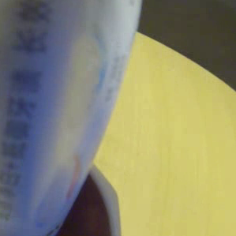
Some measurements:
which nearer the surface at (149, 199) or the surface at (178, 129):
the surface at (149, 199)
farthest of the surface at (172, 175) and the surface at (128, 218):
the surface at (172, 175)
greater camera distance (the surface at (127, 183), the surface at (138, 91)):
the surface at (138, 91)
depth of the surface at (147, 225):
0.185 meters
est. distance the surface at (178, 129) to the surface at (149, 199):
0.101 meters
point-to-point distance the surface at (127, 183)–the surface at (147, 225):
0.040 meters
the surface at (138, 91) → the surface at (128, 218) length:
0.146 meters
